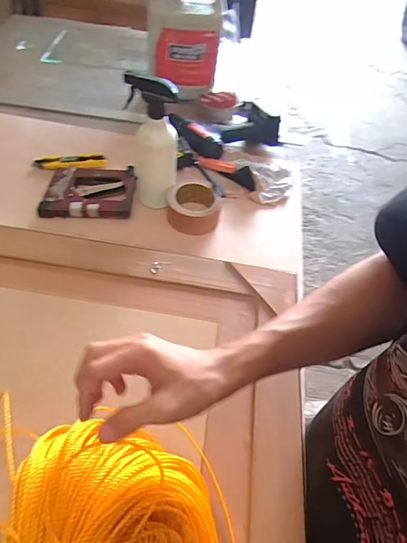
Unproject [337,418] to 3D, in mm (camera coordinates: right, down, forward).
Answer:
(126, 138, 378)

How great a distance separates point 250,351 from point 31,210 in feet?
1.829

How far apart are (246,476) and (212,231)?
41.1cm

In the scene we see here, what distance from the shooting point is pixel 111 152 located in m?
0.886

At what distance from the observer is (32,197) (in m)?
0.768

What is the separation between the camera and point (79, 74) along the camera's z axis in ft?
3.758

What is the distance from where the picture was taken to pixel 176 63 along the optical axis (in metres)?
0.971

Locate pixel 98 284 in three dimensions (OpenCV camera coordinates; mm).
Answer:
(-165, 20, 619)

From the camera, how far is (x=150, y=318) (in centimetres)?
58.6

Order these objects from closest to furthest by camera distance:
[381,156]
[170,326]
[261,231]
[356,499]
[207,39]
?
[356,499], [170,326], [261,231], [207,39], [381,156]

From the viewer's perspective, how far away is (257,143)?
91.1 cm

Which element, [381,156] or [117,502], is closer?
[117,502]

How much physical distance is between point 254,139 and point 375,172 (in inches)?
66.85

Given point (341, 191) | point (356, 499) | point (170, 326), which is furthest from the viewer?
point (341, 191)

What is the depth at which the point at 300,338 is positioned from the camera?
363mm

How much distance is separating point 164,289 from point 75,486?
320 millimetres

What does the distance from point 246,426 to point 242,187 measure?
0.476m

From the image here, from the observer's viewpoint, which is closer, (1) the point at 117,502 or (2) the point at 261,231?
(1) the point at 117,502

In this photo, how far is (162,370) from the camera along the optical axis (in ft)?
1.032

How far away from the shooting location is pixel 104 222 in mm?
710

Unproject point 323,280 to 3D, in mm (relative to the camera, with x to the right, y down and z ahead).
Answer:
(520, 38, 1731)

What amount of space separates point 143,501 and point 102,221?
19.04 inches

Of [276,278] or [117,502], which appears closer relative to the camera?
[117,502]
